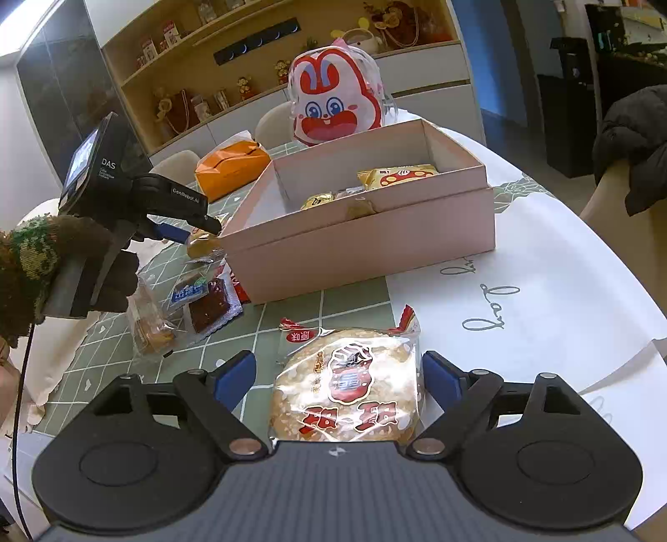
the point at x=141, y=324 z distance from camera ... 0.246 metres
the point at x=221, y=204 vs the low white cabinet seen at x=425, y=67 closest ... the point at x=221, y=204
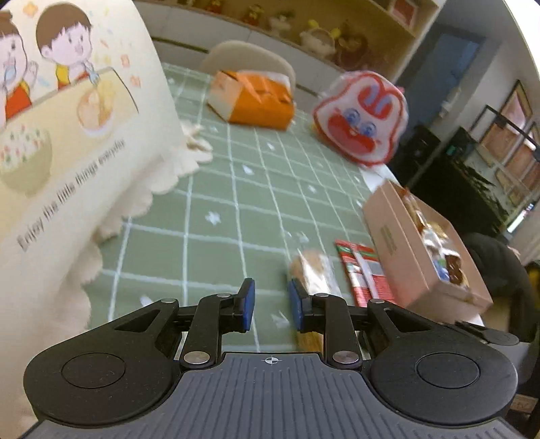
the pink box seen at x=398, y=243 z distance from camera ... 0.290 metres
the point at x=465, y=132 vs the red packet seen at x=362, y=270 closest ... the red packet seen at x=362, y=270
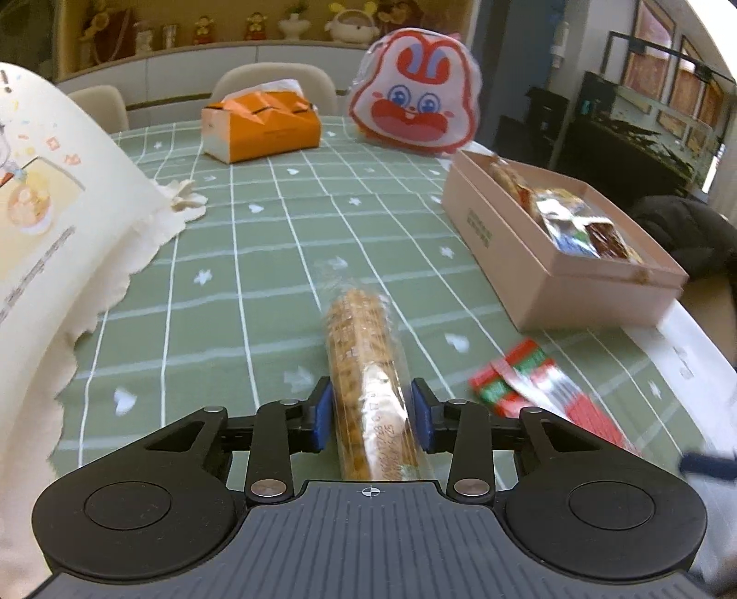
the point at x=577, y=222 z distance from camera ... 0.285 metres
the long cracker sleeve seen at x=364, y=369 vs the green checked table seen at x=258, y=286 closest ... the long cracker sleeve
